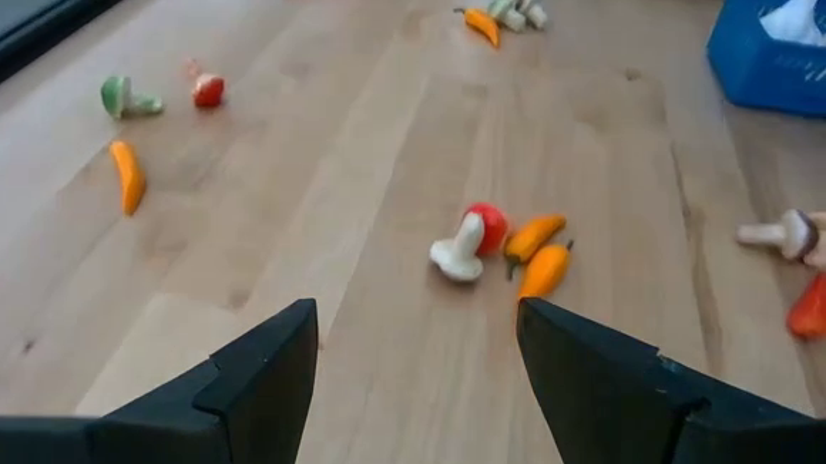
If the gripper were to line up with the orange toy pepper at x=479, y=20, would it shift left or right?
right
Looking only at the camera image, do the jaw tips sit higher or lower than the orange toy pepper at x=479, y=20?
Lower
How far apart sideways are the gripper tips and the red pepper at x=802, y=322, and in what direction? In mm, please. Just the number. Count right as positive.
+215
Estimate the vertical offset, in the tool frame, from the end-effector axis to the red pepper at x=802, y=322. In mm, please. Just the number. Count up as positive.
-64
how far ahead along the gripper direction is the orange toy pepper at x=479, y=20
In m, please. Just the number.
0.369
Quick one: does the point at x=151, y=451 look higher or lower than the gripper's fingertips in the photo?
Lower
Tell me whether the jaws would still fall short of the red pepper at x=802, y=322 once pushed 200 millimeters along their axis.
No
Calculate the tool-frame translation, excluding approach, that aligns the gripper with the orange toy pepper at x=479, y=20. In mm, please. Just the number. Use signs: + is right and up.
+85, +107
